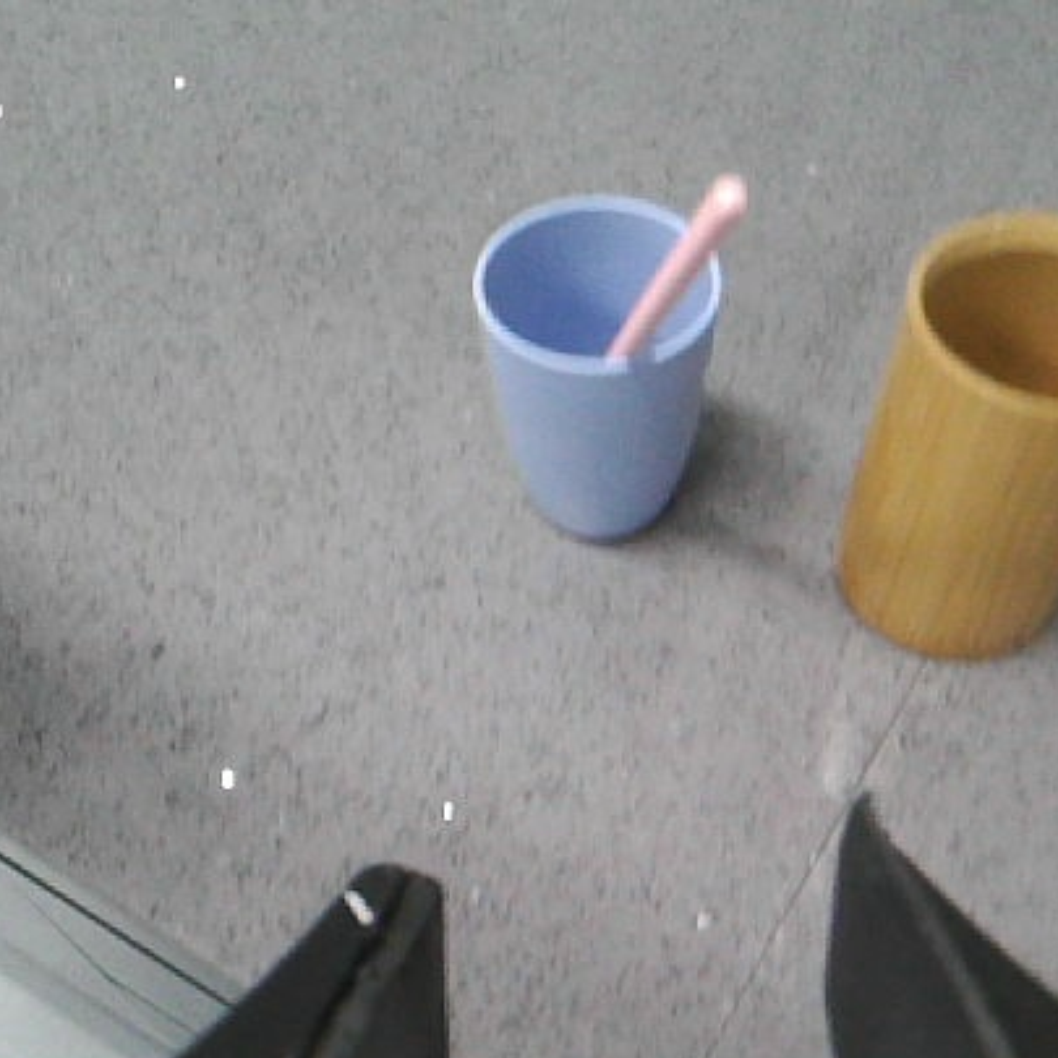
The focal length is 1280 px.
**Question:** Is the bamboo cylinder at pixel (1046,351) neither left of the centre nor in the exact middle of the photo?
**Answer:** yes

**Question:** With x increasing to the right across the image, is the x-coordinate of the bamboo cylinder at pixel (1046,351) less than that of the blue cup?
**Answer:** no

